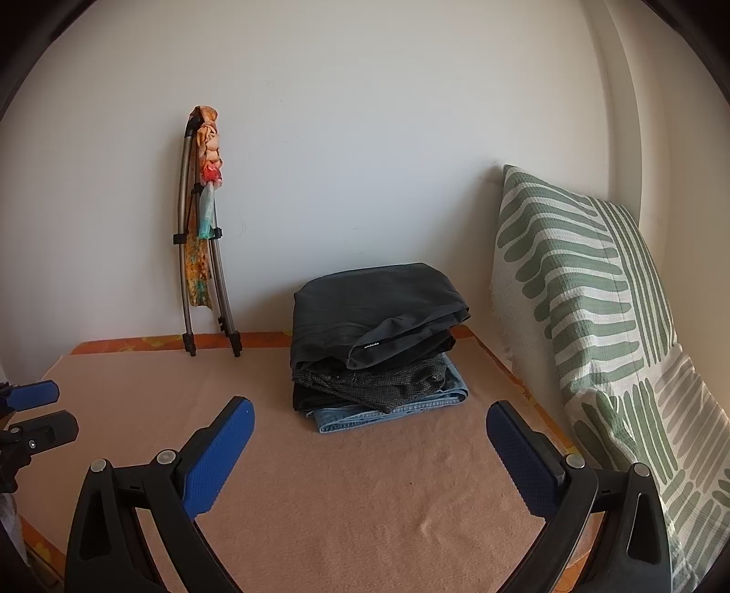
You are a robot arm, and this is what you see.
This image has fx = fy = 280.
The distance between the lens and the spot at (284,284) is 59.5 cm.
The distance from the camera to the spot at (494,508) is 24.7 cm.
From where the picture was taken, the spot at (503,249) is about 55.1 cm away.
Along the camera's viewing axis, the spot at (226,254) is 53.9 cm out.
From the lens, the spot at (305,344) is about 36.2 cm away.
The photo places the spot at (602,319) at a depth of 40.3 cm.
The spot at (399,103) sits 46.8 cm from the camera.
